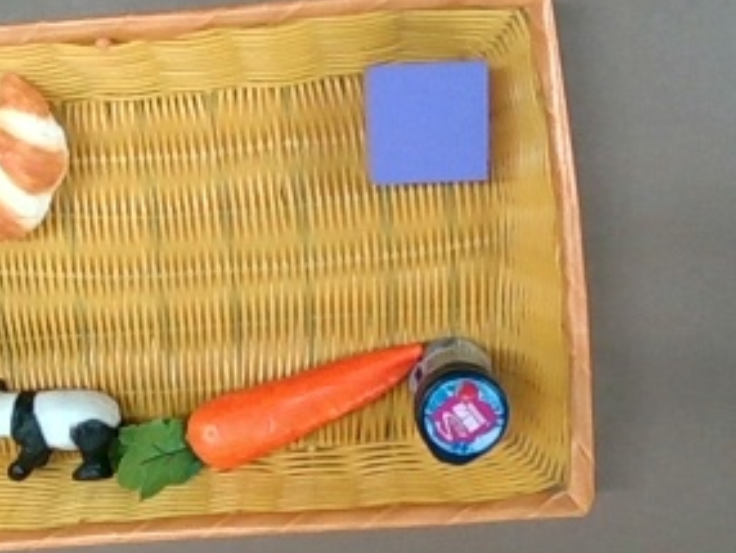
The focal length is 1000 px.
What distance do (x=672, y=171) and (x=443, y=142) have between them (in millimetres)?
155

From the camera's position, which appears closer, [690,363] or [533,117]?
[533,117]

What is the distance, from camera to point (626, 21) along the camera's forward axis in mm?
570

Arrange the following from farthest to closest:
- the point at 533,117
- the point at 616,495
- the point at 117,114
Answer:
the point at 616,495 → the point at 117,114 → the point at 533,117

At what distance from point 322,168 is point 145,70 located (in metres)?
0.11

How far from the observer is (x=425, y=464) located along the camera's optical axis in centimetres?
57.6

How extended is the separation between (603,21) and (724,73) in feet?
0.25

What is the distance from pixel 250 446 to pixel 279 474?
29 millimetres

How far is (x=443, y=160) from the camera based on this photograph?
511mm

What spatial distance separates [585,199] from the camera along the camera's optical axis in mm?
583

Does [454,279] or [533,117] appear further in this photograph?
[454,279]

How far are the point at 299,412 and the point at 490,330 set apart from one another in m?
0.12

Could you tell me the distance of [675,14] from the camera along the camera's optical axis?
22.42 inches

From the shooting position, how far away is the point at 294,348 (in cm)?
58.5

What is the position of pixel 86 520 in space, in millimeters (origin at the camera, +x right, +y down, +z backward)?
(-157, 136, -548)

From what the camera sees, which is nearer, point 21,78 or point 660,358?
point 21,78

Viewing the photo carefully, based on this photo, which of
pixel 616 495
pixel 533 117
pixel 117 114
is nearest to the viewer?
pixel 533 117

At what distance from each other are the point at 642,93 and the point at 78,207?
33.1 centimetres

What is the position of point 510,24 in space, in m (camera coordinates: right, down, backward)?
(0.074, -0.131, -0.522)

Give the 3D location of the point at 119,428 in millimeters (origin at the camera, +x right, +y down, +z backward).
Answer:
(-144, 88, -573)

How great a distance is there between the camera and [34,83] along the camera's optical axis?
0.55 m

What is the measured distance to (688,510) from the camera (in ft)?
2.00

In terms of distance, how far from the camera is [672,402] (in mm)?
600
